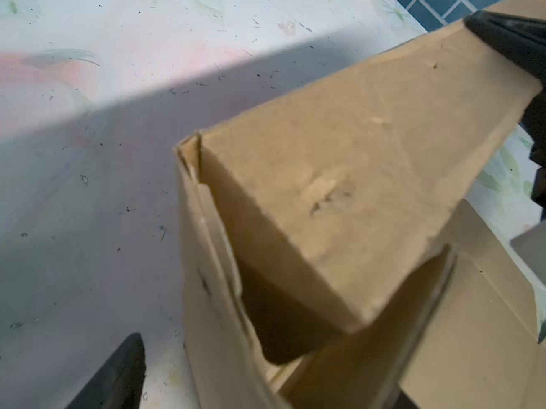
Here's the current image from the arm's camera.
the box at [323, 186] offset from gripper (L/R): 0.02 m right
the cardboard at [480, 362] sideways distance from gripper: 0.21 m right
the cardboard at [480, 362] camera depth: 0.24 m
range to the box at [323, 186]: 0.07 m
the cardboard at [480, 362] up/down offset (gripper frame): 0.15 m down
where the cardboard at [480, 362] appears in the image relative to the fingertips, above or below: below
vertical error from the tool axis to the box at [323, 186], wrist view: 0.06 m up
